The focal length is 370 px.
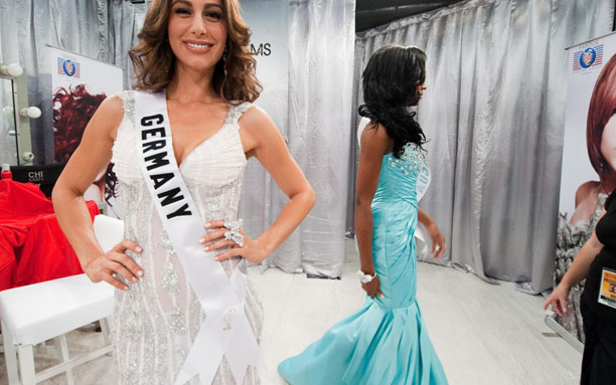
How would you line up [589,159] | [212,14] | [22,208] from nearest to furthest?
[212,14] < [22,208] < [589,159]

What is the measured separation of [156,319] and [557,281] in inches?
117

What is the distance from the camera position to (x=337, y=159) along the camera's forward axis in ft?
11.2

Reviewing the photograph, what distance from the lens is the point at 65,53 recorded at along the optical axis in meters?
2.68

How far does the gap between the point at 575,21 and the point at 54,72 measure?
12.9 ft

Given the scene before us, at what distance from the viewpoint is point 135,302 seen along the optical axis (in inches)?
34.2

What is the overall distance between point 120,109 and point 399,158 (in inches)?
39.3

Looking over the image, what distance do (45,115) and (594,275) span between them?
143 inches

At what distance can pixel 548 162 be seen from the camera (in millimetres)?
3131

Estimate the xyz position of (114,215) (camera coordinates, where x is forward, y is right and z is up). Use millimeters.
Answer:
(3129, -1657, -197)

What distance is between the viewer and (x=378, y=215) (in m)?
1.52

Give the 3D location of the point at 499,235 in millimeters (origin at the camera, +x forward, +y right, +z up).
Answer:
(3498, 1736, -391)

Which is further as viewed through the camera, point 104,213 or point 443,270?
point 443,270

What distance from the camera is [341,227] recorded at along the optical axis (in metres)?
3.51

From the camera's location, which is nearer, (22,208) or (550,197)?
(22,208)

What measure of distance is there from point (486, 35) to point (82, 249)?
3.74 metres

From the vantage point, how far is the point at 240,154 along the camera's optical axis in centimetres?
88

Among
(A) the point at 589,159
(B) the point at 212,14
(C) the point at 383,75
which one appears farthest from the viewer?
(A) the point at 589,159

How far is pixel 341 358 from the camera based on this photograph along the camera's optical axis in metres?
1.73

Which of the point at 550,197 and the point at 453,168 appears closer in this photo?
the point at 550,197

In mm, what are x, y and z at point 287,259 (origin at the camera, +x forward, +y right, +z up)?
(3618, -204, -649)

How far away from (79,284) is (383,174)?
140 cm

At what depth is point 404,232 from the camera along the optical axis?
1497 mm
